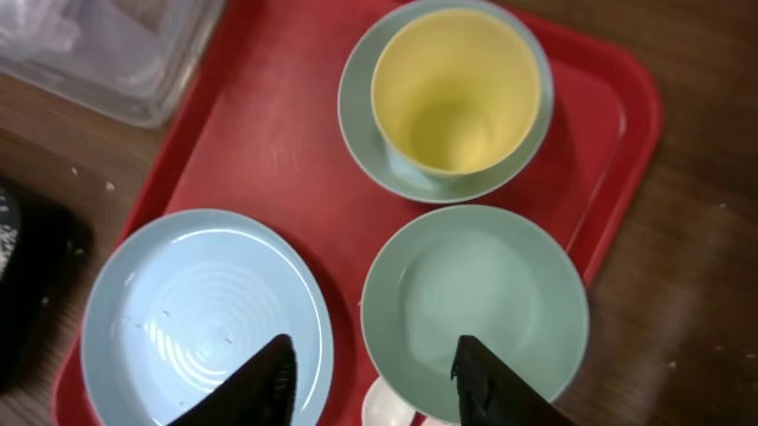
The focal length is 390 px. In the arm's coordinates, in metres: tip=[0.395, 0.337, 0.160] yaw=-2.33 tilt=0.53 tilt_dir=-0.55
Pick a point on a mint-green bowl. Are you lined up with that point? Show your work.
Mint-green bowl: at (471, 273)
Going straight down, the gripper lands at: (404, 287)
Error right in the image ≈ 0.043 m
Error up in the image ≈ 0.009 m
Image right, in the arm's axes = (cos(yaw), sin(yaw)) = (cos(-2.33), sin(-2.33)) = (-0.688, -0.725)
Image up, in the arm's axes = (-sin(yaw), cos(yaw)) = (0.725, -0.688)
Move = error right * image right + error up * image up = 0.043 * (-0.688, -0.725) + 0.009 * (0.725, -0.688) = (-0.023, -0.037) m
Target = tip + move = (0.395, 0.337) + (-0.023, -0.037) = (0.372, 0.300) m
Length of the move = sqrt((-0.023)^2 + (-0.037)^2) = 0.044 m
Lined up (within 0.02 m)? 0.044 >= 0.02, so no
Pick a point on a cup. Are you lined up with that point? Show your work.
Cup: at (432, 98)
Going straight down, the gripper lands at: (404, 287)
Error right in the image ≈ 0.018 m
Error up in the image ≈ 0.120 m
Image right, in the arm's axes = (cos(yaw), sin(yaw)) = (cos(-2.33), sin(-2.33)) = (-0.688, -0.725)
Image up, in the arm's axes = (-sin(yaw), cos(yaw)) = (0.725, -0.688)
Move = error right * image right + error up * image up = 0.018 * (-0.688, -0.725) + 0.120 * (0.725, -0.688) = (0.075, -0.096) m
Target = tip + move = (0.395, 0.337) + (0.075, -0.096) = (0.470, 0.241) m
Length of the move = sqrt(0.075^2 + (-0.096)^2) = 0.122 m
Lined up (within 0.02 m)? 0.122 >= 0.02, so no
